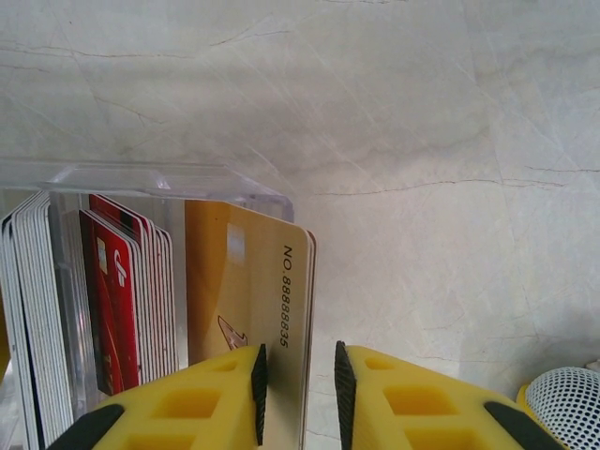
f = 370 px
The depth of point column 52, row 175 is 5.9 inches.
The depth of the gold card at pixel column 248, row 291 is 4.2 inches.
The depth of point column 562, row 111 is 6.2 inches.
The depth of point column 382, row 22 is 5.7 inches.
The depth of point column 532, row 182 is 6.5 inches.
